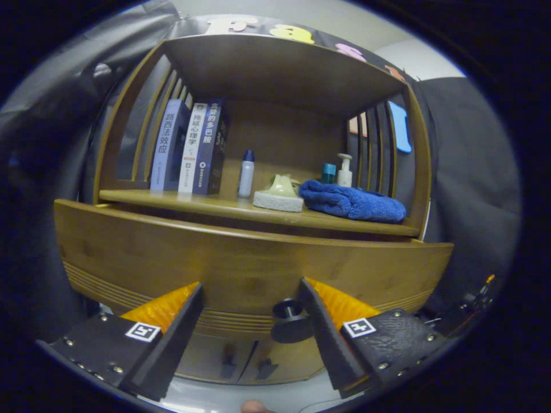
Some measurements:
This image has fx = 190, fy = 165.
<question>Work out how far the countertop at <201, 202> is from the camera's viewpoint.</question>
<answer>23.0 centimetres</answer>
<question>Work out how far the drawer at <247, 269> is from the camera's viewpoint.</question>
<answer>13.9 centimetres</answer>
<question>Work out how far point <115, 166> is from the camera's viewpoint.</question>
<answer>20.3 centimetres</answer>
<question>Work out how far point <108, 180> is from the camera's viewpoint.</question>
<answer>19.4 centimetres</answer>
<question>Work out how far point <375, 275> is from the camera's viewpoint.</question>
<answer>16.1 centimetres</answer>
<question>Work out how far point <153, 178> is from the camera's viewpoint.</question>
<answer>33.3 centimetres</answer>
